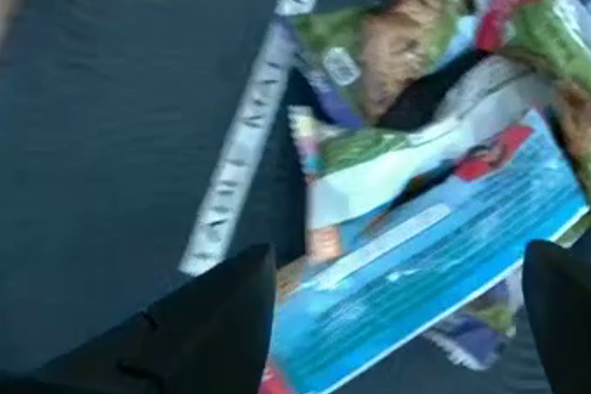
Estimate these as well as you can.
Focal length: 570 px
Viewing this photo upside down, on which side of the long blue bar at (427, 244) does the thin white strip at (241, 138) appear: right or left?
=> right
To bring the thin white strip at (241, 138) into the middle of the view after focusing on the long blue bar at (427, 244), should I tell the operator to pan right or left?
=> left
